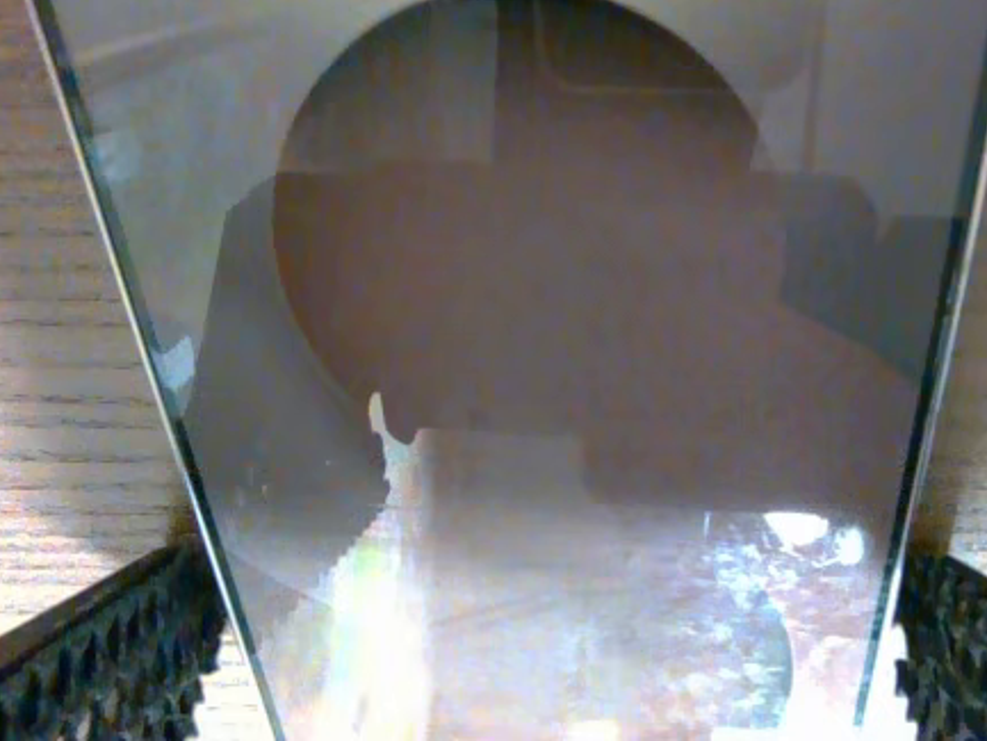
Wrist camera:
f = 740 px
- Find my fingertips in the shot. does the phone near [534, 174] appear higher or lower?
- Higher.
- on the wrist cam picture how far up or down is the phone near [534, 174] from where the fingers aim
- Up 2.2 inches.
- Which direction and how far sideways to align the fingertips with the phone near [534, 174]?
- Left 0.1 inches.
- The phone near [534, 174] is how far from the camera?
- Approx. 2.5 inches.
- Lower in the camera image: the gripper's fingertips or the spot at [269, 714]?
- The spot at [269, 714].
